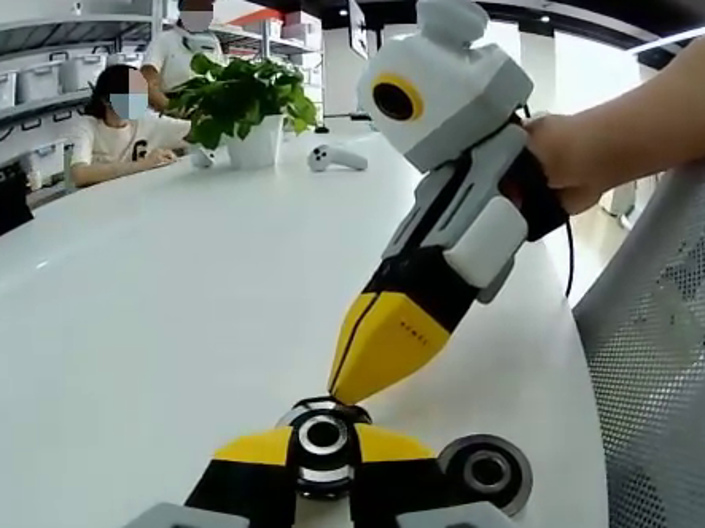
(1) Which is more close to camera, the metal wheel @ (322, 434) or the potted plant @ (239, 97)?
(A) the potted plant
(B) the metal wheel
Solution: B
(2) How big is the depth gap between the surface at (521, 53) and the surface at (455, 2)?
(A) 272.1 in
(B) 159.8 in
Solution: B
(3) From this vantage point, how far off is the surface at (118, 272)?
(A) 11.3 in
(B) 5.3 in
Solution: A
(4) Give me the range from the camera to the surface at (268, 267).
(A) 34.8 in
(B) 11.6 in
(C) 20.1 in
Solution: B
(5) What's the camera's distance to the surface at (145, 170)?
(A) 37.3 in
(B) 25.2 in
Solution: A
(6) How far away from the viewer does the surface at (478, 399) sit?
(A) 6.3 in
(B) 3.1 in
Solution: A
